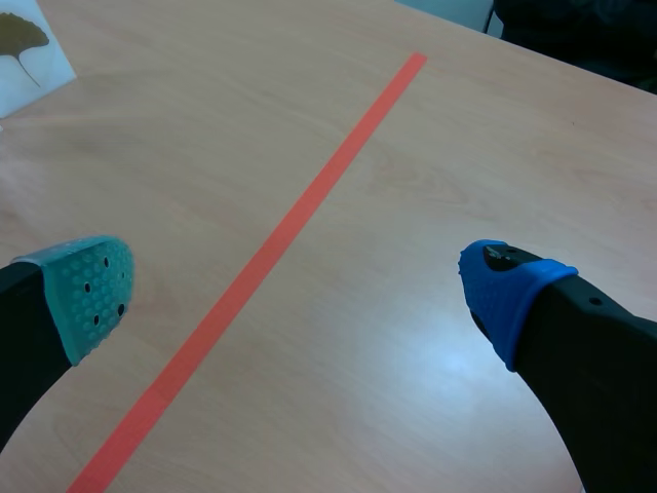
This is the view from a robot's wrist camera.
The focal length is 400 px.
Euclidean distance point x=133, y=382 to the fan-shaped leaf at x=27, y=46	0.348 meters
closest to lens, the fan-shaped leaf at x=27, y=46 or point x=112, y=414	Point x=112, y=414
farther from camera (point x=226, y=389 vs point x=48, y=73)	Point x=48, y=73
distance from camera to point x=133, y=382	0.291 meters
